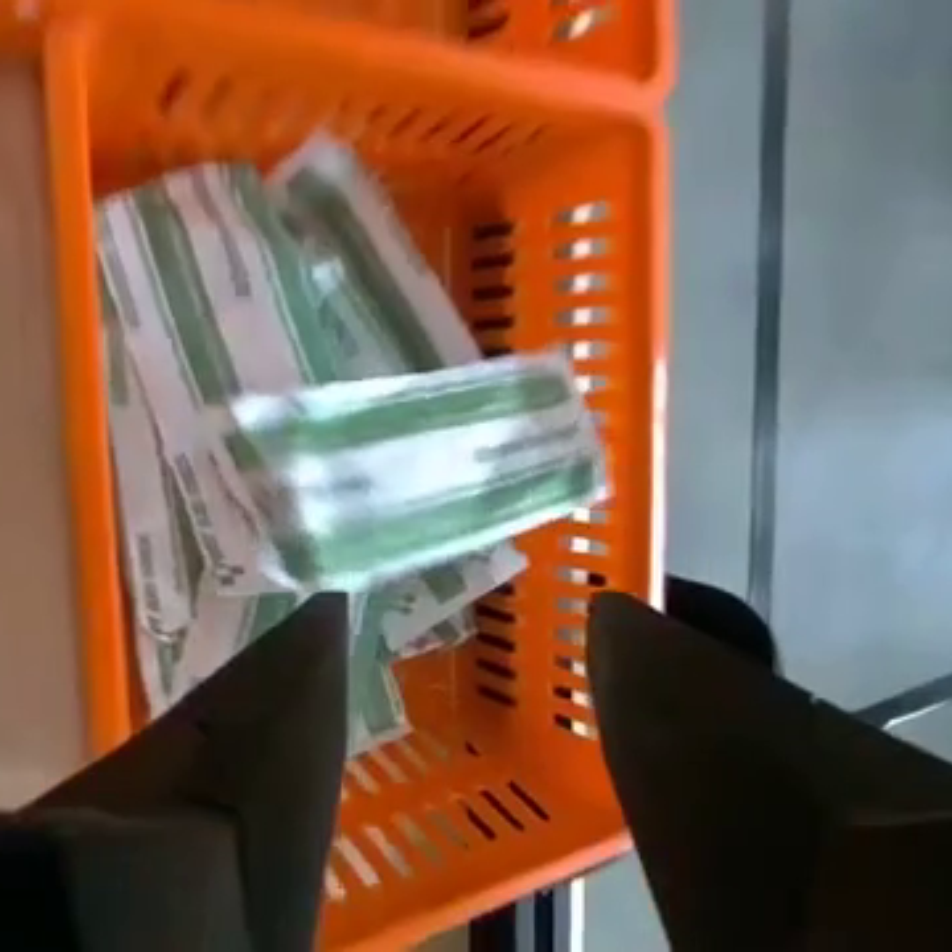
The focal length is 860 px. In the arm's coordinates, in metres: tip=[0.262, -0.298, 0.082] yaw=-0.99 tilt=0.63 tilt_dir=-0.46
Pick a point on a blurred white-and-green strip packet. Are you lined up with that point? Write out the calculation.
Blurred white-and-green strip packet: at (413, 464)
Going straight down, the gripper lands at: (338, 578)
Error right in the image ≈ 0.018 m
Error up in the image ≈ 0.018 m
Image right, in the arm's axes = (cos(yaw), sin(yaw)) = (cos(-0.99), sin(-0.99)) = (0.549, -0.836)
Image up, in the arm's axes = (-sin(yaw), cos(yaw)) = (0.836, 0.549)
Move = error right * image right + error up * image up = 0.018 * (0.549, -0.836) + 0.018 * (0.836, 0.549) = (0.025, -0.005) m
Goal = tip + move = (0.262, -0.298) + (0.025, -0.005) = (0.287, -0.303) m
Distance to move = sqrt(0.025^2 + (-0.005)^2) = 0.025 m
Lined up (within 0.02 m)? 0.025 >= 0.02, so no
